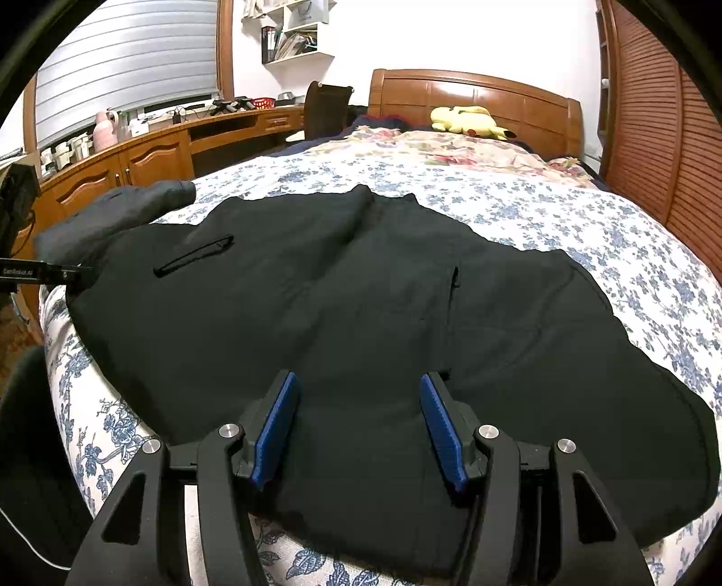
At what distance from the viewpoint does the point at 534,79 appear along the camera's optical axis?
1.182 metres

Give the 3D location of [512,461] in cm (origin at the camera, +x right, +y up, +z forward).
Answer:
(4.2, -4.7, 6.3)

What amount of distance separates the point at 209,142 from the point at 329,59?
128.7cm

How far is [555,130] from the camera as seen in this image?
127.2 cm

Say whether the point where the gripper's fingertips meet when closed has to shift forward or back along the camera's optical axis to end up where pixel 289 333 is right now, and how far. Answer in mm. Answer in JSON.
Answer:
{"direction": "forward", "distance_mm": 39}

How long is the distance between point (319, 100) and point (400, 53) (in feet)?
2.621

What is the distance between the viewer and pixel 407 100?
1.640 meters

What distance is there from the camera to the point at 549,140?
1332 millimetres

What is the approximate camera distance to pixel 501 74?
1281 mm

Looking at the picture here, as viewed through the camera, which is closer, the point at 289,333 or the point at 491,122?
the point at 289,333

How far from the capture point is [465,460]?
6.9 centimetres

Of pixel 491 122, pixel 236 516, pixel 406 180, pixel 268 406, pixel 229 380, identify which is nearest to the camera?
pixel 236 516

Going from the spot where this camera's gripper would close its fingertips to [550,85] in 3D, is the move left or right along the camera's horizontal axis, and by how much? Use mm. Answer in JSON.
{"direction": "right", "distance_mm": 1192}

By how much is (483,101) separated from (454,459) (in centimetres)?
200.7

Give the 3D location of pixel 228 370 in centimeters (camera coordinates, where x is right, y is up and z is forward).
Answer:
(-7.7, -4.3, 14.7)

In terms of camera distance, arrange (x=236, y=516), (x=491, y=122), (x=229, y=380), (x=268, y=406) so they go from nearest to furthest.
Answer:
(x=236, y=516), (x=268, y=406), (x=229, y=380), (x=491, y=122)

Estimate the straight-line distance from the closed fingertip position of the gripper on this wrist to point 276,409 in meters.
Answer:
0.049

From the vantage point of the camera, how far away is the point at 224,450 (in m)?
0.066

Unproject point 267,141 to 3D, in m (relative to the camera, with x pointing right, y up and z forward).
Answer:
(-0.656, 1.053, 1.680)

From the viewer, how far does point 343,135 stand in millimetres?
1604

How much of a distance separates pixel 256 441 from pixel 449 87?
208.1cm

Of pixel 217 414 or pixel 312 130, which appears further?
pixel 312 130

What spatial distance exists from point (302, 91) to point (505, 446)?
2.686 m

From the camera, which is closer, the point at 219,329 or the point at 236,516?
the point at 236,516

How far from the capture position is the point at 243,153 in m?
1.546

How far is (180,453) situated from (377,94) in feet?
7.366

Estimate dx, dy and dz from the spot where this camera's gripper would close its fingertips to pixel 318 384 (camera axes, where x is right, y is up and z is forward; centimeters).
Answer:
(-2.5, -1.1, 1.6)
